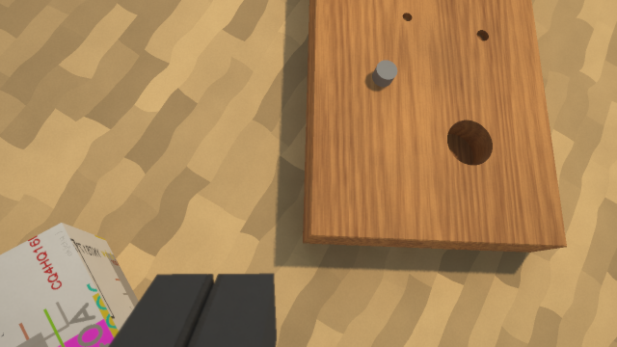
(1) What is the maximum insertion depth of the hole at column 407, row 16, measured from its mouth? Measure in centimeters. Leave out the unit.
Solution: 0.3
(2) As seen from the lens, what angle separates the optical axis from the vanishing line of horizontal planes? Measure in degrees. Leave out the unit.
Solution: 72
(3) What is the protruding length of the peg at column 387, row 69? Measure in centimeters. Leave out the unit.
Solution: 0.7
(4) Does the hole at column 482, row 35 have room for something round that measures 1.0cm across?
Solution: no
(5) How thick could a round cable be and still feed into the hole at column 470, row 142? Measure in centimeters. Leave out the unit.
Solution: 2.3
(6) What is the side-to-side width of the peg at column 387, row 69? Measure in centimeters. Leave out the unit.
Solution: 1.0
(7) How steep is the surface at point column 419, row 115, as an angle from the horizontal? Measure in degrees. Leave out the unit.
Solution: 0
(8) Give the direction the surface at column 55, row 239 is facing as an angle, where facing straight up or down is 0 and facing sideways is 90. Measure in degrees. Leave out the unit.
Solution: 0
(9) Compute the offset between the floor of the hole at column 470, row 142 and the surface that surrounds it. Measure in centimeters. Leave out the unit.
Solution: 1.8
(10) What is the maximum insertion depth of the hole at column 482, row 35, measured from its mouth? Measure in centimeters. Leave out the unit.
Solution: 0.4
